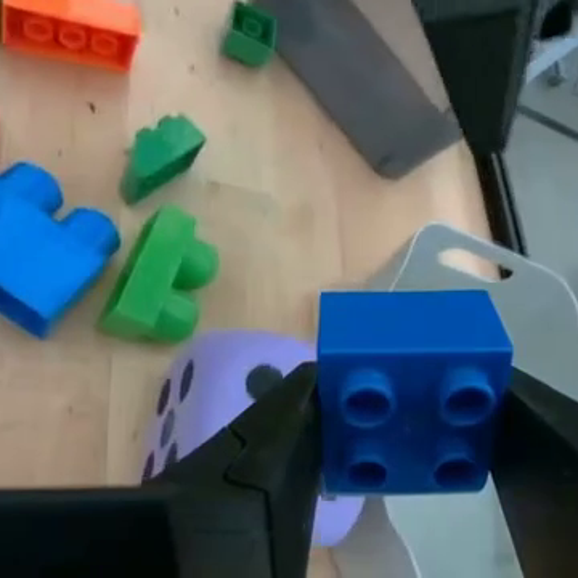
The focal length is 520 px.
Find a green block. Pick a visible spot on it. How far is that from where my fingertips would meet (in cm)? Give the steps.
Where the fingertips would meet: at (399, 379), depth ≈ 10.9 cm
Green block: at (151, 312), depth ≈ 23.9 cm
Ahead = object depth - fingertip depth = 23.9 - 10.9 = 13.0 cm
Right of the fingertips ≈ -10.1 cm
Down from the fingertips ≈ -0.9 cm
Distance = √(ahead² + right² + down²) = √(13.0² + (-10.1)² + (-0.9)²) = 16.5 cm
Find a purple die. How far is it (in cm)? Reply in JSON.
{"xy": [235, 363], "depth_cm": 20.3}
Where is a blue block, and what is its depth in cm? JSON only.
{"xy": [20, 257], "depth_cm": 21.5}
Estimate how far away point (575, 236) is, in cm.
223.6
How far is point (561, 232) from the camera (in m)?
2.180
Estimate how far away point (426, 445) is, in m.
0.092
